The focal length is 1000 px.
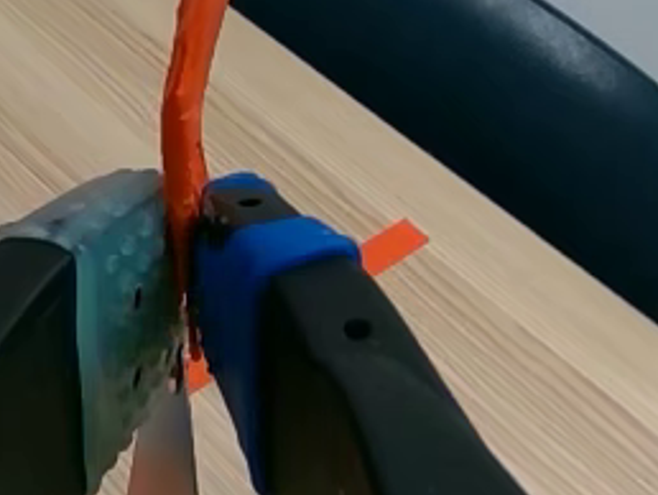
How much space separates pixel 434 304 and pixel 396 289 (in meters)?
0.021

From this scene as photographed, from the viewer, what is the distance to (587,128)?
610 mm

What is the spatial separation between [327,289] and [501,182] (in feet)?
1.792

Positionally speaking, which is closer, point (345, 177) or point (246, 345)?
point (246, 345)

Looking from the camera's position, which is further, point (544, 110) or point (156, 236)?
point (544, 110)

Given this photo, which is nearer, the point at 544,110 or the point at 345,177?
the point at 345,177

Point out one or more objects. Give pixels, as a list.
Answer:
- orange-red tag (195, 67)

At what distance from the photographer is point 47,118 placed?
53.9cm

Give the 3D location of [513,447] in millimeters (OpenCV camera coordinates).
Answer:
(84, 91, 469)

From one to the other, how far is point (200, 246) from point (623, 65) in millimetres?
542

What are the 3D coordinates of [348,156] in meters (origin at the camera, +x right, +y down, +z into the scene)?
(0.011, -0.054, 0.592)

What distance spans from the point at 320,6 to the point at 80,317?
1.956ft

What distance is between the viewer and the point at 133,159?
53.5cm

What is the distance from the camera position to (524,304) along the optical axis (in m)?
0.542

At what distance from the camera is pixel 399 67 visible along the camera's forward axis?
657 millimetres

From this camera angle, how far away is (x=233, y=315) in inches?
4.33

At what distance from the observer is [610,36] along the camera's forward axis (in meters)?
1.192

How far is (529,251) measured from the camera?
1.895 ft
